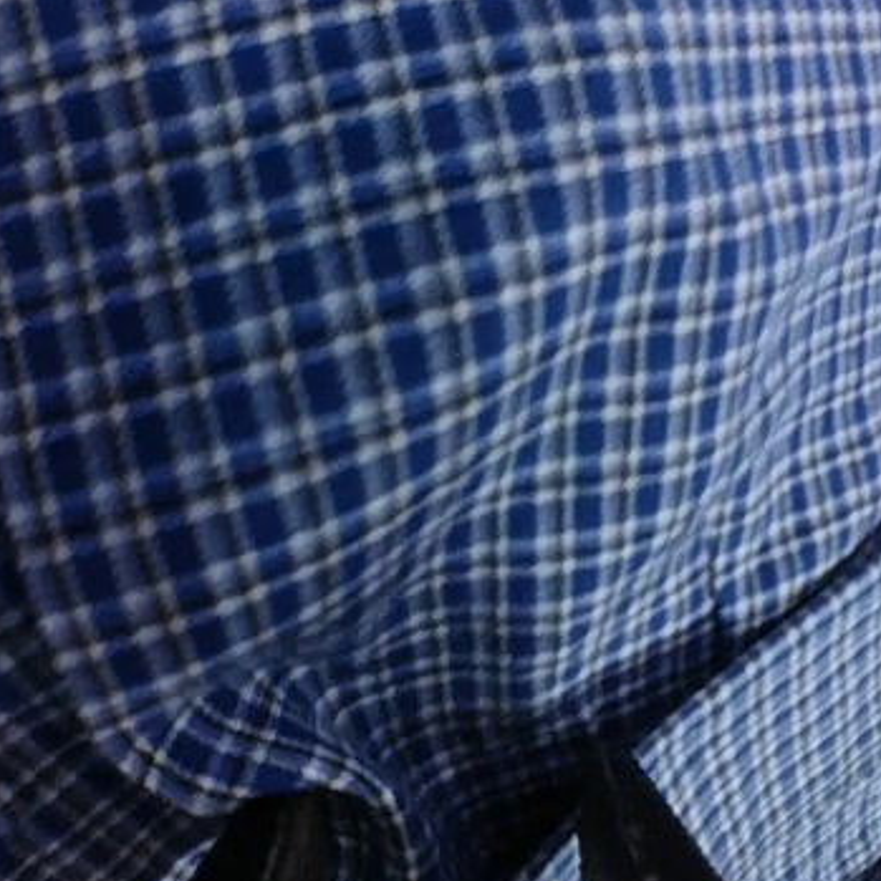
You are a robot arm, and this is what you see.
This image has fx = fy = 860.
Question: How far away is the fabric at 412,278 from the hand's fingertips?
a: 0.031 m
b: 0.244 m
c: 0.123 m
d: 0.062 m
Answer: d

